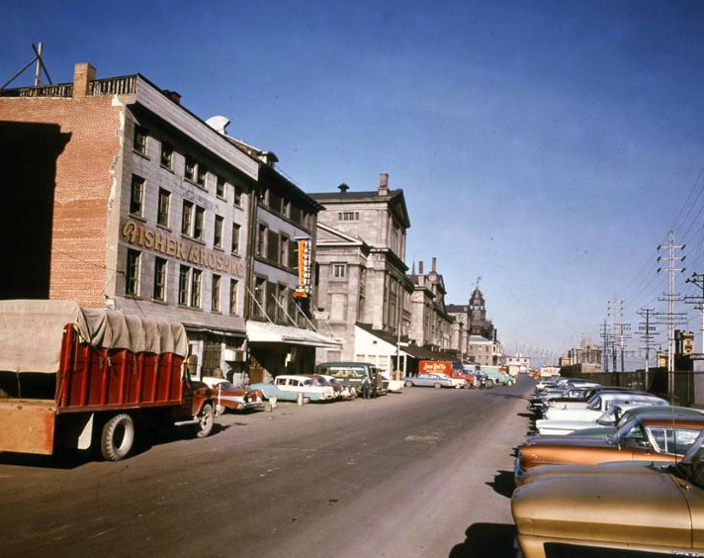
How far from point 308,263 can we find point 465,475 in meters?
31.0

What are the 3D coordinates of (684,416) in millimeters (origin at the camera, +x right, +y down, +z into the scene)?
(5401, 2224, 9616)

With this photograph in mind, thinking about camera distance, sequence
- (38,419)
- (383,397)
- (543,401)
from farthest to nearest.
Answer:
(383,397)
(543,401)
(38,419)

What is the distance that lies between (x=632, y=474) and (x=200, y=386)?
1356 cm

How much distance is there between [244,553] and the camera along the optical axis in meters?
6.58

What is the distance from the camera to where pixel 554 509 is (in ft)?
14.9

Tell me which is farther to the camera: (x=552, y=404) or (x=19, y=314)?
(x=552, y=404)

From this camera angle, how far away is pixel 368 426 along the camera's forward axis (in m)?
20.5

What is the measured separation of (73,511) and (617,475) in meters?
6.92

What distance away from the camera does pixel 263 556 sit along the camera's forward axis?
21.3 feet

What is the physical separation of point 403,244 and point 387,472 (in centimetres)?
6263

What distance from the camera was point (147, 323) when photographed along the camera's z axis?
14074 mm

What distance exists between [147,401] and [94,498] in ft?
16.4

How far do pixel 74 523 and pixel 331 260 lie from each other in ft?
168

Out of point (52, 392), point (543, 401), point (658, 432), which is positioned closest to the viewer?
point (658, 432)

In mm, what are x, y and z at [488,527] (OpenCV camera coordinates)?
(1899, 3451, 8251)

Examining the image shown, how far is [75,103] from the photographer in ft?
82.9

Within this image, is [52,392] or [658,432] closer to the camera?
[658,432]

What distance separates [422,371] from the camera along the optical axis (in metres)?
64.2

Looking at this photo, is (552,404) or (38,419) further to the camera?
(552,404)

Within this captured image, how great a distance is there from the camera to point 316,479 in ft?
35.9

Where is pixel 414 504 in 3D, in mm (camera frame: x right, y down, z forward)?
(984, 3530, 9352)

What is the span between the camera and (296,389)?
102 feet
